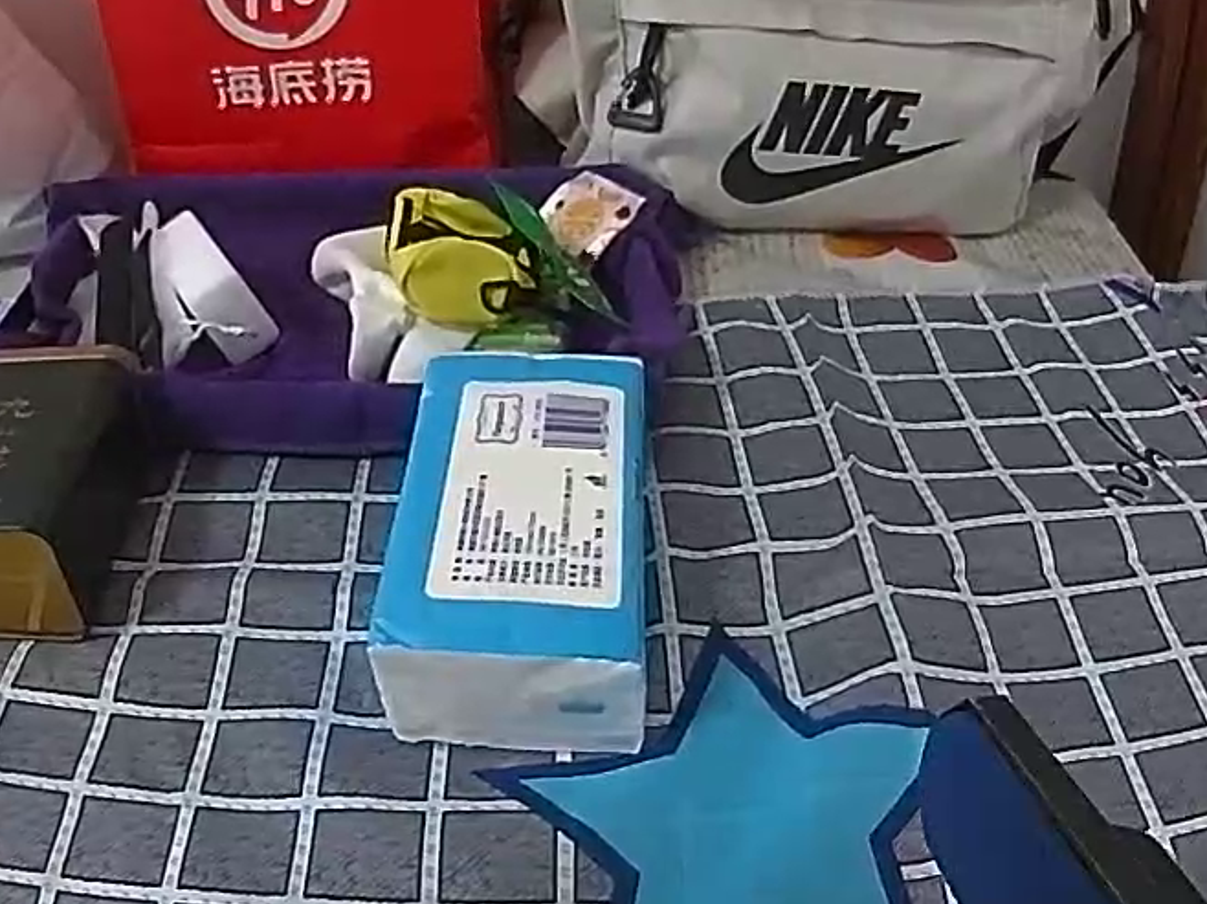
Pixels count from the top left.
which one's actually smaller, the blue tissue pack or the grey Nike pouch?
The blue tissue pack.
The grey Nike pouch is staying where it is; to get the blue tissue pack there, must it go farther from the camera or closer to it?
Farther.
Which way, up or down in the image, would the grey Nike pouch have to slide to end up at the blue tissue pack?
Down.
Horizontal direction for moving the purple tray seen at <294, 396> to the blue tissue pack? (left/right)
Right.
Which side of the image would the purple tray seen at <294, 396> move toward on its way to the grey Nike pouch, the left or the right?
Right.
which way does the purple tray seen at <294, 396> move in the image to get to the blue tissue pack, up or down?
Down.
